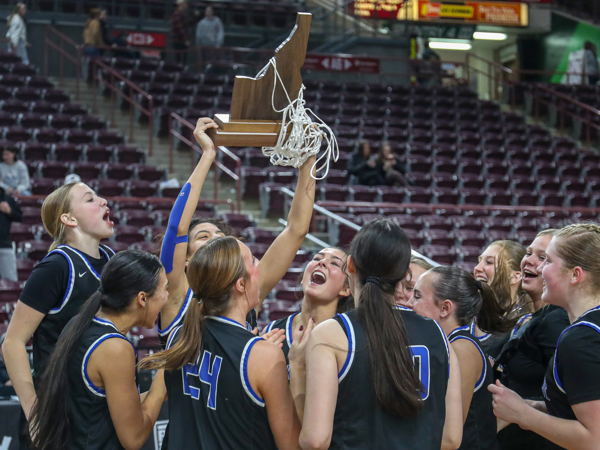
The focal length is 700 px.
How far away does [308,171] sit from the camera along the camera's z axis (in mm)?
2631

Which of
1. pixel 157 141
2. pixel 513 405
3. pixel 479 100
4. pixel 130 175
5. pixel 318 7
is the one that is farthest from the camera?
pixel 318 7

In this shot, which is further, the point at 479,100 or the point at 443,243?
the point at 479,100

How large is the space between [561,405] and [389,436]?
561 mm

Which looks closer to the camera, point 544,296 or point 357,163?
point 544,296

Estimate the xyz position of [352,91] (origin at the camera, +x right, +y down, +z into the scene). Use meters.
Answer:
(1.09, -2.79, 14.63)

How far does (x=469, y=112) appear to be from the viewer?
1432 cm

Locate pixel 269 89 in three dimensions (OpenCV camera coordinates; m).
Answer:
(-0.11, -0.47, 2.44)

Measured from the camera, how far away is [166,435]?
6.90 feet

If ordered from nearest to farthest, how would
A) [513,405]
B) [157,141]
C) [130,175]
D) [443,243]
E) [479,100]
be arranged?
[513,405]
[443,243]
[130,175]
[157,141]
[479,100]

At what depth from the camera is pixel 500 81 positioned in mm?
17598

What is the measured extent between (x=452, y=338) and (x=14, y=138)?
9.35m

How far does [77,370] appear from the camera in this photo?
84.4 inches

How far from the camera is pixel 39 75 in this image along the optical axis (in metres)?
14.3

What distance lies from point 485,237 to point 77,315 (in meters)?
6.98

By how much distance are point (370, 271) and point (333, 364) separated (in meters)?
0.30

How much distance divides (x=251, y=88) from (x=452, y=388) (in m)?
1.19

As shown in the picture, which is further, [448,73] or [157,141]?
[448,73]

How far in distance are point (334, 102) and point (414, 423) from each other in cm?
1224

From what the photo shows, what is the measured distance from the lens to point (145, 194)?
9.40 metres

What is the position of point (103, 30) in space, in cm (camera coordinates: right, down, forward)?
(-386, -381, 1380)

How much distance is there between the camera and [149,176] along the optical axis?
996 centimetres

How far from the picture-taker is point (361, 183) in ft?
33.4
